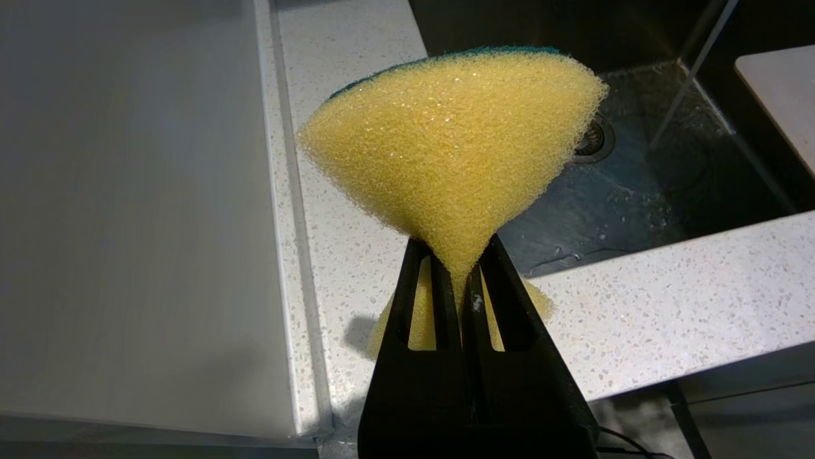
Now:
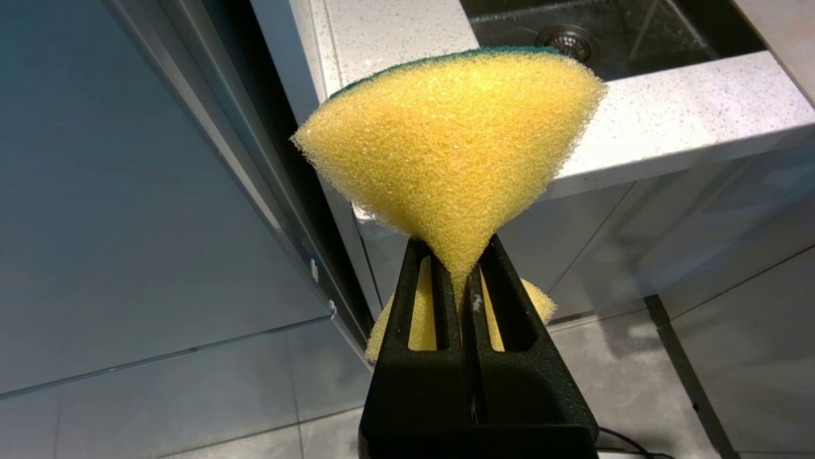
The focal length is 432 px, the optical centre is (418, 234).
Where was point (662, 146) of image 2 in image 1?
[709, 355]
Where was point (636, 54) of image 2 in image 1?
[657, 144]
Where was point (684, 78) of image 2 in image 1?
[731, 249]
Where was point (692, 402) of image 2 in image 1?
out of view
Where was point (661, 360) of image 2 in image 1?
[676, 445]
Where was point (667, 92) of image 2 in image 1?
[711, 269]
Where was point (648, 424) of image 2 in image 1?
out of view
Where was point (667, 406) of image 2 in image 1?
out of view
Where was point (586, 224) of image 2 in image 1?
hidden
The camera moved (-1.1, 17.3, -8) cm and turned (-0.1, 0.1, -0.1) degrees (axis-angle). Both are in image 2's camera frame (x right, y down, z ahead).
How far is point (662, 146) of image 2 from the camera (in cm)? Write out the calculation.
Same point in image 1: (709, 355)
Lens distortion: small
Without the rotation = (709, 355) rotated by (0.1, -0.1, 0.1) degrees = (708, 355)
Disparity in y = 355 − 146 = 209 px
Pixels from centre = 355 − 234 = 121 px
Depth = (focal length × move down − pixels from centre × move ahead) ÷ disparity = (432 × 17.3 − 121 × (-8)) ÷ 209 = (7473.6 − (-968)) ÷ 209 = 8441.6 ÷ 209 = 40.4 cm
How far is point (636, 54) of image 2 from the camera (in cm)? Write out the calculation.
Same point in image 1: (657, 144)
Lens distortion: small
Without the rotation = (657, 144) rotated by (0.1, -0.1, 0.1) degrees = (656, 144)
Disparity in y = 144 − 54 = 90 px
Pixels from centre = 144 − 234 = -90 px
Depth = (focal length × move down − pixels from centre × move ahead) ÷ disparity = (432 × 17.3 − (-90) × (-8)) ÷ 90 = (7473.6 − 720) ÷ 90 = 6753.6 ÷ 90 = 75.0 cm
